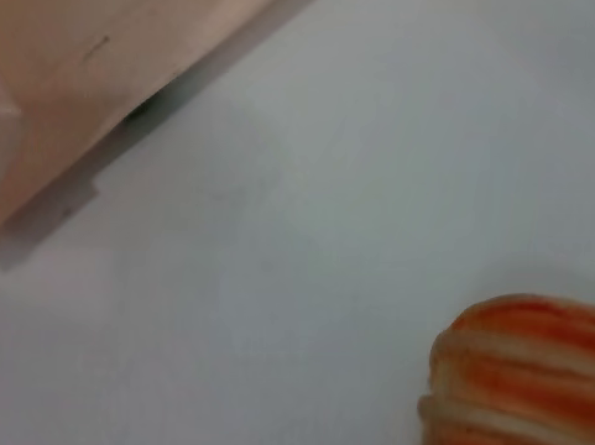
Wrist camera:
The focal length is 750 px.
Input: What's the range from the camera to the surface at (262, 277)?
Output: 9.8 in
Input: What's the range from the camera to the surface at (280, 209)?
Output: 10.1 in
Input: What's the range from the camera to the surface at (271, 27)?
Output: 11.1 in
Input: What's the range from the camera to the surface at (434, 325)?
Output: 9.4 in
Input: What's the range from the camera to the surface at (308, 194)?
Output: 10.1 in
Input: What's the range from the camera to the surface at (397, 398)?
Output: 9.2 in
